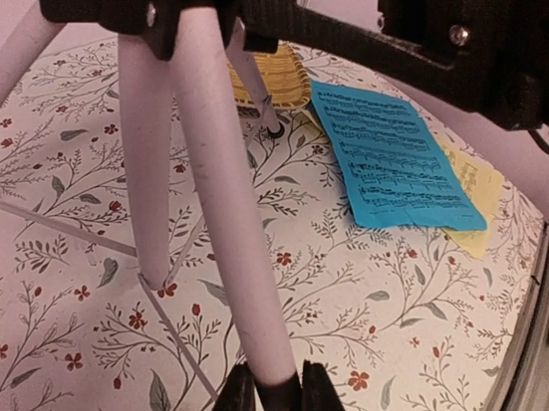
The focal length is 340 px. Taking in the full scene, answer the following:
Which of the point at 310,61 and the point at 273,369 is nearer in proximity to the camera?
the point at 273,369

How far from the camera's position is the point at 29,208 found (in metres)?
0.257

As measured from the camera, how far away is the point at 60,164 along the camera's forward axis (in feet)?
0.972

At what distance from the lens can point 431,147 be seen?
47.7cm

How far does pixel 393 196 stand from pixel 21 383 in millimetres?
399

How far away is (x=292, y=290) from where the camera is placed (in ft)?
0.913

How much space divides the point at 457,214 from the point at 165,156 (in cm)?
37.3

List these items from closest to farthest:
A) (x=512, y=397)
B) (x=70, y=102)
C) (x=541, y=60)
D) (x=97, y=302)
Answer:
(x=541, y=60) < (x=97, y=302) < (x=512, y=397) < (x=70, y=102)

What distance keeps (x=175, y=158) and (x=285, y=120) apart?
0.157 m

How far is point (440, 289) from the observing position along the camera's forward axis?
316mm

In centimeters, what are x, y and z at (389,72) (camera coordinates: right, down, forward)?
(3.3, -3.9, 9.0)

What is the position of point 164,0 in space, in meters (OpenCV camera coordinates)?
(-0.025, -0.047, 0.065)

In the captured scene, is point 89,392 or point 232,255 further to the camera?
point 89,392

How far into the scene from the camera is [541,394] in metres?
0.253

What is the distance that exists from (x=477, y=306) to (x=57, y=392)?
39.5 cm

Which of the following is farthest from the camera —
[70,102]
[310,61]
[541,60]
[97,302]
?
[310,61]

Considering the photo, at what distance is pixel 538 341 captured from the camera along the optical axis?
0.300 m

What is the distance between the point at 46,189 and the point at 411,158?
0.445m

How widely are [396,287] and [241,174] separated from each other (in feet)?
0.910

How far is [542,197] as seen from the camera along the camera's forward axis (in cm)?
51.5

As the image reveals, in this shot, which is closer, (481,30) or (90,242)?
(481,30)

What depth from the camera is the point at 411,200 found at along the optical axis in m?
0.378

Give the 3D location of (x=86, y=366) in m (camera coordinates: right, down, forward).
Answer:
(-0.133, 0.113, 0.196)
